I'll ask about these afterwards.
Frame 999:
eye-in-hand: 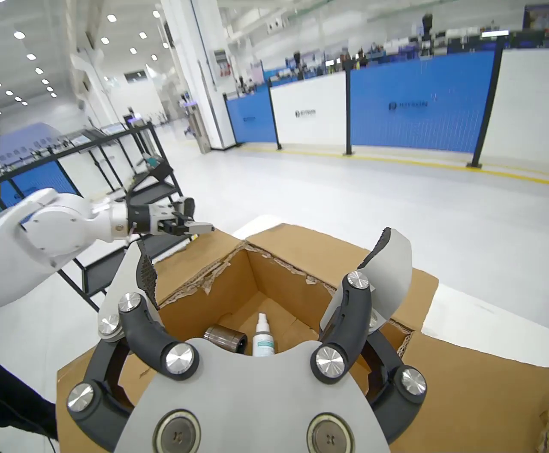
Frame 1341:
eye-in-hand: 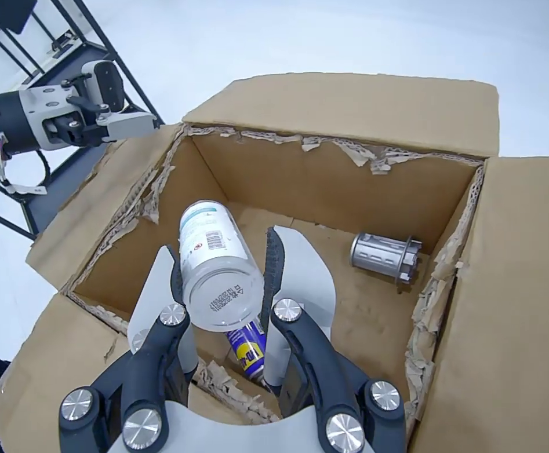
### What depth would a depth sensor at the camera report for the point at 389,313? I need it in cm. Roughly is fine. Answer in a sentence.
Measured from the camera, the point at 389,313 is 32 cm away.

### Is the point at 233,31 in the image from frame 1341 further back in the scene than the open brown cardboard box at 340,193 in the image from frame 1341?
yes

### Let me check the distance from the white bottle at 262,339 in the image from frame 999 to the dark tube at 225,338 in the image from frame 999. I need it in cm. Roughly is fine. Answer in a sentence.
The distance of the white bottle at 262,339 in the image from frame 999 from the dark tube at 225,338 in the image from frame 999 is about 7 cm.

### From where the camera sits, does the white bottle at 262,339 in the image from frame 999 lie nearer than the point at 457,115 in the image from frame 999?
yes

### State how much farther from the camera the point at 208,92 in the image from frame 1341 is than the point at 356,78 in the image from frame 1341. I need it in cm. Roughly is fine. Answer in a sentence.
The point at 208,92 in the image from frame 1341 sits deeper in the scene than the point at 356,78 in the image from frame 1341, by 164 cm.

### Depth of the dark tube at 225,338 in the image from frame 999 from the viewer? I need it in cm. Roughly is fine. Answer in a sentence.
Measured from the camera, the dark tube at 225,338 in the image from frame 999 is 37 cm away.

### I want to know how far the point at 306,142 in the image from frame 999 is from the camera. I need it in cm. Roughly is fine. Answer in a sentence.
The point at 306,142 in the image from frame 999 has a depth from the camera of 349 cm.

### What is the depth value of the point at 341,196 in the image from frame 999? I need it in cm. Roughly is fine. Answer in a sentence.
The distance between the lens and the point at 341,196 in the image from frame 999 is 208 cm.

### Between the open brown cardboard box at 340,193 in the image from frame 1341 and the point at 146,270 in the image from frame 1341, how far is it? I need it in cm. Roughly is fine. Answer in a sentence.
distance from the point at 146,270 in the image from frame 1341 to the open brown cardboard box at 340,193 in the image from frame 1341 is roughly 24 cm

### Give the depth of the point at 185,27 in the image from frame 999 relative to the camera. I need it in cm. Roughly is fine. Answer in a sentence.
The range from the camera to the point at 185,27 in the image from frame 999 is 335 cm.

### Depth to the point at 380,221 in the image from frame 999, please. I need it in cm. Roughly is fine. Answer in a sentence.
The distance from the camera to the point at 380,221 in the image from frame 999 is 163 cm.

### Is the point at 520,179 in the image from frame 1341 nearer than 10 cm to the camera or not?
no

